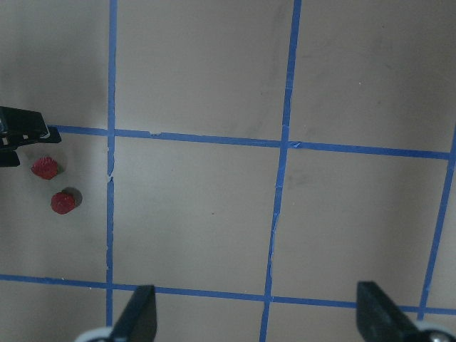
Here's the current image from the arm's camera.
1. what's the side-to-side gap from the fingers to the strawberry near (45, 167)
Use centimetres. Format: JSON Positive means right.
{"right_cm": -26.5}
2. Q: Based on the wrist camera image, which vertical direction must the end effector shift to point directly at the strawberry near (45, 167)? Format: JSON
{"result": "up"}
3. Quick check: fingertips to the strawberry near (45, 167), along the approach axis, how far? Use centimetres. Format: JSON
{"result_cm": 29.1}
